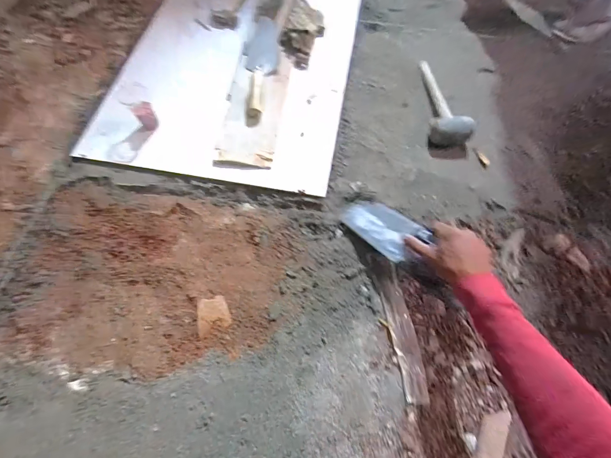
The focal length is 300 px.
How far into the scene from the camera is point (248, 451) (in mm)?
479

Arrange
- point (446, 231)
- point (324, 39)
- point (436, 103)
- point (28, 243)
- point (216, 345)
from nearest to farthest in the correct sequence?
point (446, 231) → point (216, 345) → point (28, 243) → point (436, 103) → point (324, 39)

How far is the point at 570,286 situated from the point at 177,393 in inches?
31.10

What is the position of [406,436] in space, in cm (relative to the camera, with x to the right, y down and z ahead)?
(17.2, 35.5, 51.4)

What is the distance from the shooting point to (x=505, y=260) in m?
0.643

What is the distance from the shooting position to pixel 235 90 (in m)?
0.769

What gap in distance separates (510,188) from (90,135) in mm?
998

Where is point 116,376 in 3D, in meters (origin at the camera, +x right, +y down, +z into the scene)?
(-0.334, 0.262, 0.532)

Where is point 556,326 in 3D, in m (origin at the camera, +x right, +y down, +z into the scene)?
(0.492, 0.192, 0.589)

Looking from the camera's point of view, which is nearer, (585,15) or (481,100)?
(481,100)

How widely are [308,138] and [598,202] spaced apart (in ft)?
2.138

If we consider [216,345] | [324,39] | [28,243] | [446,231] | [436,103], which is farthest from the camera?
[324,39]

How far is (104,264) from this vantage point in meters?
0.624

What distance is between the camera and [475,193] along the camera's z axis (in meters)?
0.682

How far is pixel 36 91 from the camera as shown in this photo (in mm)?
822

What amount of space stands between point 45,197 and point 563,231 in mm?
1157

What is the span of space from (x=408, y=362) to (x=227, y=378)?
1.074ft

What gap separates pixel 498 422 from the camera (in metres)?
0.524

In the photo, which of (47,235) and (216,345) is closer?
(216,345)

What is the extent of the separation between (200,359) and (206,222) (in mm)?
278

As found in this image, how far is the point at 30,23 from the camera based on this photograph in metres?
0.925

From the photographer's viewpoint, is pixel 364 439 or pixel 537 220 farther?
pixel 537 220

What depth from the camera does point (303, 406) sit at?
1.673ft
